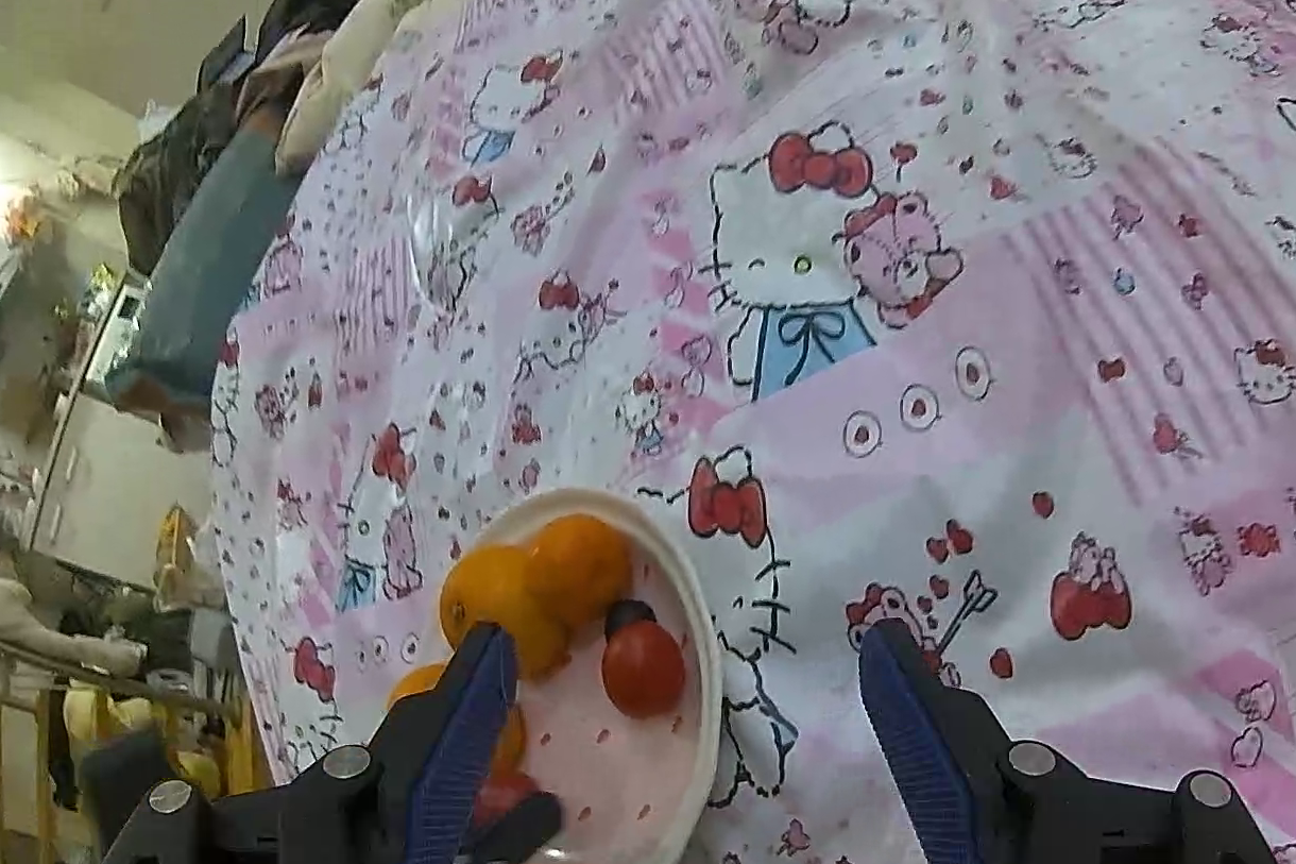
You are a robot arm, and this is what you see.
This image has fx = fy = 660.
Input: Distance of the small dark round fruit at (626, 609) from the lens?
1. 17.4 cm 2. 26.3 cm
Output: 2
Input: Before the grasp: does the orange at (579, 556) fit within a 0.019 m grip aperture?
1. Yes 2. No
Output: 2
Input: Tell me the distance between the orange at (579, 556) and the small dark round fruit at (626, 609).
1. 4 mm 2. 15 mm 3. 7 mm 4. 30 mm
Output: 4
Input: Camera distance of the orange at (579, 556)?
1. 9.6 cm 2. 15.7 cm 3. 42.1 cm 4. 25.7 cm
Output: 4
